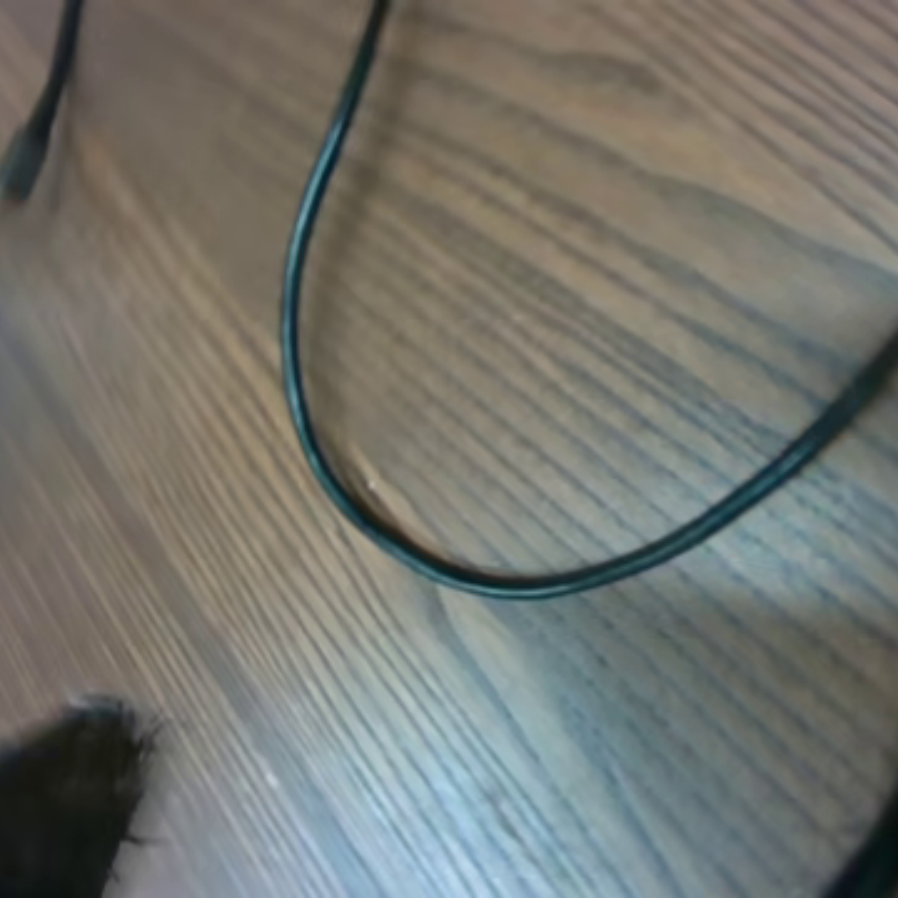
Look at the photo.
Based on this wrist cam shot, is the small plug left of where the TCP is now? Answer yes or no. Yes
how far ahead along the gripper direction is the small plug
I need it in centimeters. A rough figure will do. Roughly 21 centimeters
